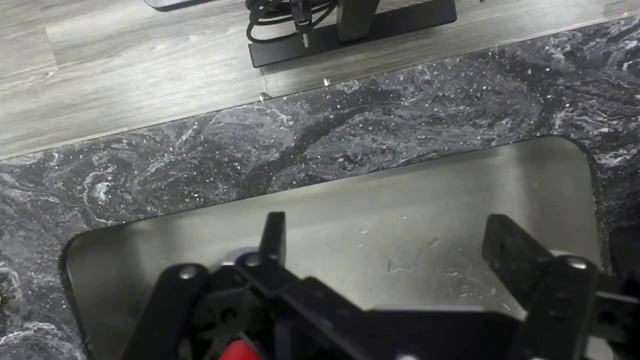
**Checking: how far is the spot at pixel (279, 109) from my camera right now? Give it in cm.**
The depth of the spot at pixel (279, 109) is 33.0 centimetres.

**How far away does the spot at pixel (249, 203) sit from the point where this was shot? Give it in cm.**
The spot at pixel (249, 203) lies at roughly 48.9 centimetres from the camera.

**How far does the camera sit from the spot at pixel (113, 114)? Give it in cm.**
Judging by eye, the spot at pixel (113, 114) is 123.8 centimetres from the camera.

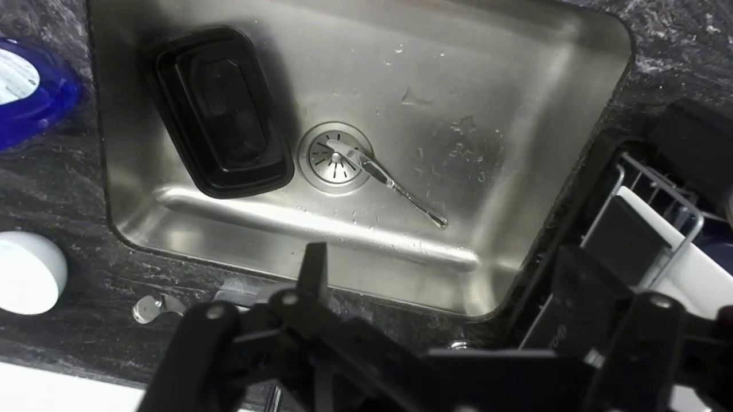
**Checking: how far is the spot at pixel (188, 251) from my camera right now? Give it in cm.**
The depth of the spot at pixel (188, 251) is 58.8 centimetres.

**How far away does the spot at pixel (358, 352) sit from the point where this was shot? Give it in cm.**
The spot at pixel (358, 352) lies at roughly 8.7 centimetres from the camera.

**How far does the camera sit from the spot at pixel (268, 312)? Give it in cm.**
Judging by eye, the spot at pixel (268, 312) is 11.3 centimetres from the camera.

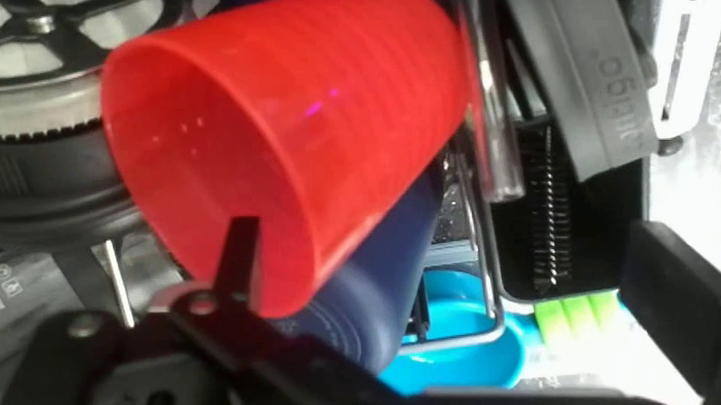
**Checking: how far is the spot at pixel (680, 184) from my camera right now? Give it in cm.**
The depth of the spot at pixel (680, 184) is 45.6 centimetres.

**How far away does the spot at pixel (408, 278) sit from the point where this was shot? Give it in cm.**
The spot at pixel (408, 278) lies at roughly 27.1 centimetres from the camera.

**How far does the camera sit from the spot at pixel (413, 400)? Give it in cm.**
Judging by eye, the spot at pixel (413, 400) is 8.7 centimetres from the camera.

